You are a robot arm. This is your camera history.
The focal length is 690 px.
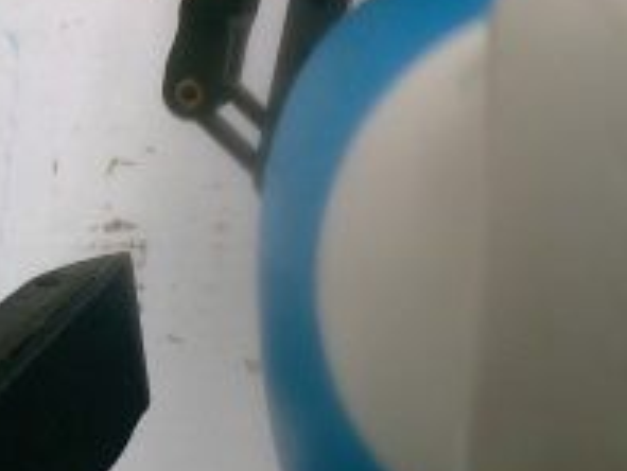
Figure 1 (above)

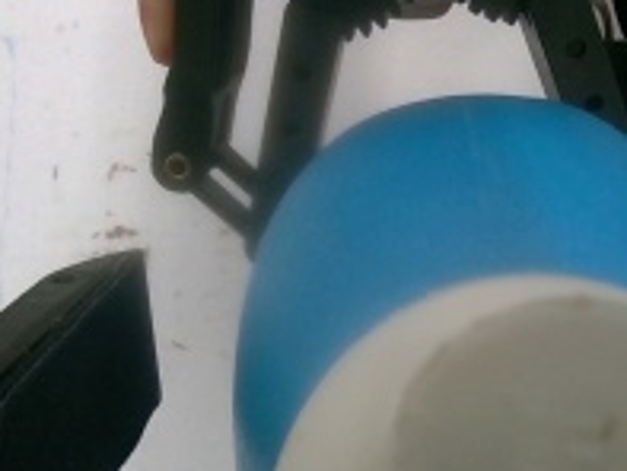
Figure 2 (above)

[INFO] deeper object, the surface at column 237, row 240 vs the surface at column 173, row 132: The surface at column 237, row 240
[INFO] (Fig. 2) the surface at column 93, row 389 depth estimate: 84 mm
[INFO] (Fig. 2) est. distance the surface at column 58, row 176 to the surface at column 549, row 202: 344 mm
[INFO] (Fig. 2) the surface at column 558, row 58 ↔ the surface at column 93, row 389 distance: 90 mm
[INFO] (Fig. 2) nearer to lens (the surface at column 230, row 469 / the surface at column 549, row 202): The surface at column 549, row 202
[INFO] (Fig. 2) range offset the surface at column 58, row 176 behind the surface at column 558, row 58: 266 mm
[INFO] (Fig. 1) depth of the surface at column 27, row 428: 72 mm
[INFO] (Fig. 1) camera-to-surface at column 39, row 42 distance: 394 mm
